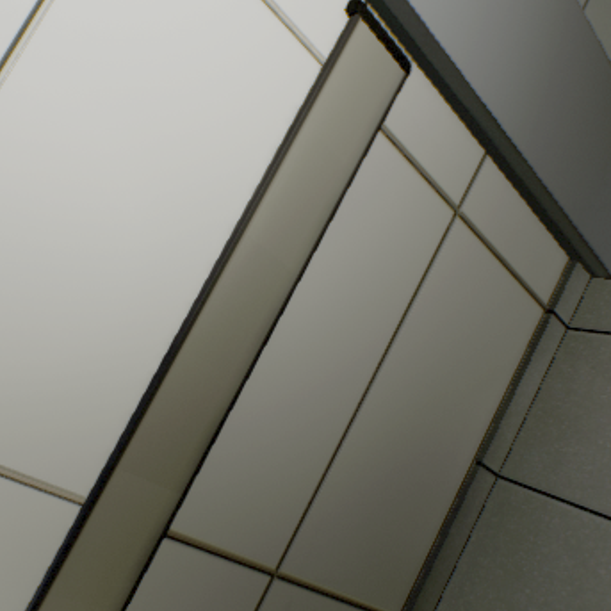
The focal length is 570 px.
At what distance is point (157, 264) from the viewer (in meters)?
1.05

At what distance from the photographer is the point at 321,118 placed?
119cm

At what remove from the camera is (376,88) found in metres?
1.27

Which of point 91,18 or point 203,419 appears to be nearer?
point 91,18

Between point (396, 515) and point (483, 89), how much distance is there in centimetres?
106

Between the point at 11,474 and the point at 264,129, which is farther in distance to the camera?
the point at 264,129

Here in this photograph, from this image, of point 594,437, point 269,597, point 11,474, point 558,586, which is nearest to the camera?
point 11,474

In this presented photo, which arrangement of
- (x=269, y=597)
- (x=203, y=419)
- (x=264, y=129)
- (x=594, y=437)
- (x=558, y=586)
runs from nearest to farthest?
1. (x=203, y=419)
2. (x=264, y=129)
3. (x=269, y=597)
4. (x=558, y=586)
5. (x=594, y=437)

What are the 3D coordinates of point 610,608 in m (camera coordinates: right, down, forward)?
(0.70, 0.72, 1.39)

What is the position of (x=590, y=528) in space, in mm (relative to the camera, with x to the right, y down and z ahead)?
(710, 573, 1510)

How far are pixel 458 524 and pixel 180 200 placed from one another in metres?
1.21

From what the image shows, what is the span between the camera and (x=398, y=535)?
60.4 inches

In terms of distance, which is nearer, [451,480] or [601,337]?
[451,480]

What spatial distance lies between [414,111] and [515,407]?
35.4 inches

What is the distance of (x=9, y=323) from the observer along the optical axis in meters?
0.90

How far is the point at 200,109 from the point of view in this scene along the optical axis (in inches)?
42.6

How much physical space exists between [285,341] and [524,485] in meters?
0.90

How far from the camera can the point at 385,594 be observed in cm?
153

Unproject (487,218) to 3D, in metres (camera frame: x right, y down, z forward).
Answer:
(0.46, -0.22, 1.61)

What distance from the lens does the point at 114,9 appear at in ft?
3.19

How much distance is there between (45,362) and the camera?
36.9 inches

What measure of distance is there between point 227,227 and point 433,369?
0.72 m

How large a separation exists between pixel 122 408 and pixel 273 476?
407 mm
